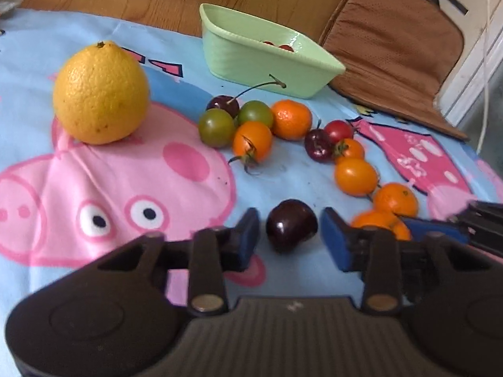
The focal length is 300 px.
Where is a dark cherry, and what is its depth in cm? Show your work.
Position in the image: (291, 224)
Edges: (268, 240), (311, 209)
Apparent span = √((311 − 268)² + (240 − 209)²) = 53 px
Physical span ≈ 2.8 cm
Depth = focal length × physical span / apparent span = 300 × 2.8 / 53 = 15.8 cm
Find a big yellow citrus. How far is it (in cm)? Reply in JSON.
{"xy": [100, 93], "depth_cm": 13.1}
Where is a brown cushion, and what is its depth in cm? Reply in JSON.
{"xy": [394, 52], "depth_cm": 55.5}
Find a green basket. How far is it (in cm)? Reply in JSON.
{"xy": [265, 58], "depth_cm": 28.6}
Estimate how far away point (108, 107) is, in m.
0.14
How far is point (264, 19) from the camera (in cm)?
41.7
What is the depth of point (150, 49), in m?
0.28
